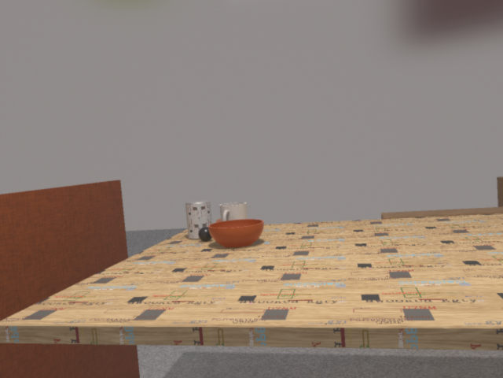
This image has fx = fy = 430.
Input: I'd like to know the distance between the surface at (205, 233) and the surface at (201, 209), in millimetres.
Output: 87 mm
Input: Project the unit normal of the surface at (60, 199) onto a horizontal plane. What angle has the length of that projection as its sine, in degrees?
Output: 90°
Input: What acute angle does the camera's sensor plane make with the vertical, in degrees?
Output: 4°
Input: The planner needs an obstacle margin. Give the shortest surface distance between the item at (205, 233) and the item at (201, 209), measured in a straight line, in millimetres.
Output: 18 mm
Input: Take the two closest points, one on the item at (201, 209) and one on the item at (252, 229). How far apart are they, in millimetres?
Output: 83 mm
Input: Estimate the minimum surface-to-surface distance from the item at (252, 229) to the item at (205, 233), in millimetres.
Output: 33 mm
